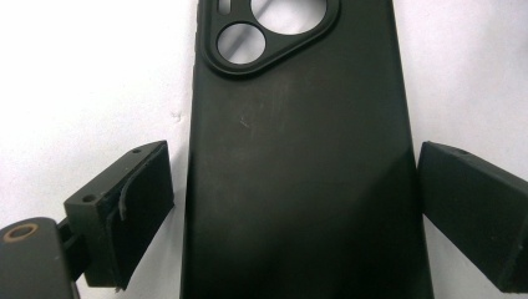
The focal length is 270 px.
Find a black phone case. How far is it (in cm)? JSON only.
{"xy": [305, 227], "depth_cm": 7.9}
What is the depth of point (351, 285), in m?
0.08
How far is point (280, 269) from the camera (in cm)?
7.7
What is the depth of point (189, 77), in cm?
11.0
